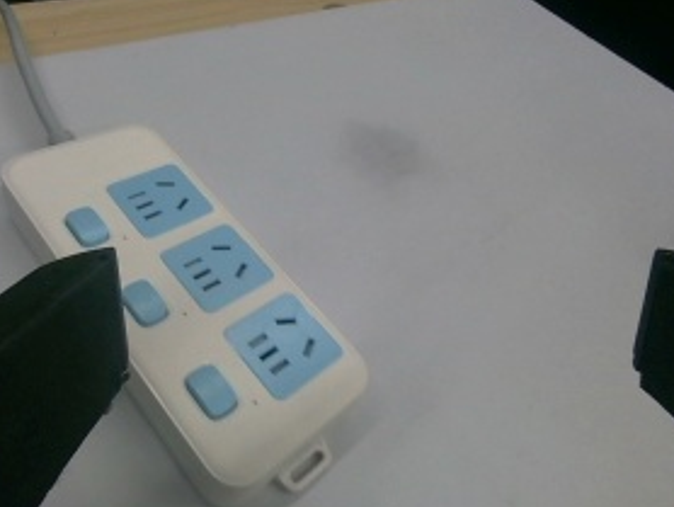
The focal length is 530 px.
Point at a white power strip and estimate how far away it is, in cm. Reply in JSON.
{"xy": [248, 369], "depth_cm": 18.8}
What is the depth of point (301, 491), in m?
0.19
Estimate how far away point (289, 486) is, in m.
0.19
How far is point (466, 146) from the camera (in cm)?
37.0
